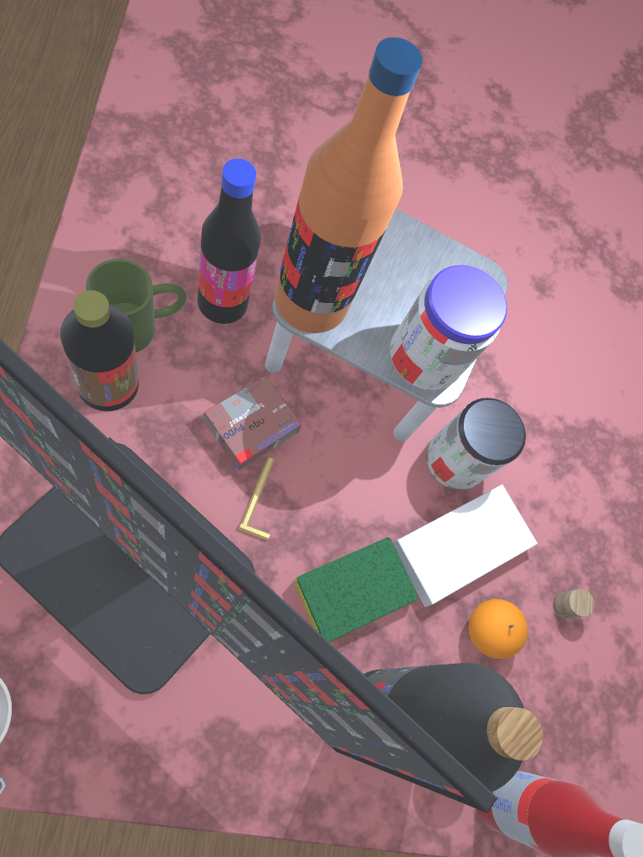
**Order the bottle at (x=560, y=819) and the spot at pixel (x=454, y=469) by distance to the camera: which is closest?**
The bottle at (x=560, y=819)

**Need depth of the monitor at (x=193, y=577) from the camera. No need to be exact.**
420 mm

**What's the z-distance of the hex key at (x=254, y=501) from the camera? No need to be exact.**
768 mm

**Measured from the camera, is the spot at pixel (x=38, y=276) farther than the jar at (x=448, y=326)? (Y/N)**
Y

